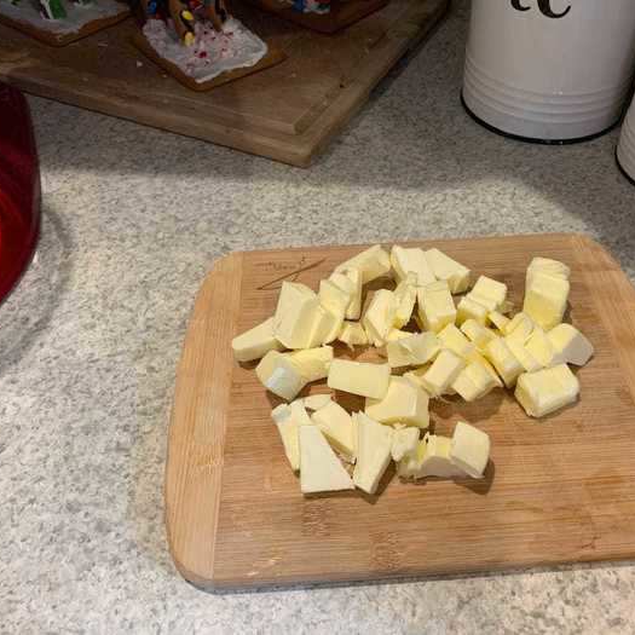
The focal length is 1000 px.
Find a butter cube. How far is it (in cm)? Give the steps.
Location: (371, 452)
Opposite edges: (369, 492), (373, 421)
Size in the image = sqrt((373 - 369)**2 + (492 - 421)**2) = 71 px
Actual size ~ 3.6 cm
Depth = focal length * actual size / size in the image = 1000 * 3.6 / 71 = 50.7 cm
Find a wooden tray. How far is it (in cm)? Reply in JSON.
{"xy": [440, 525], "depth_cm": 50.5}
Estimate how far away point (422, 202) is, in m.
0.725
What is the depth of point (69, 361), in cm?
60.5
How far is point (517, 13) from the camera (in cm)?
68.9
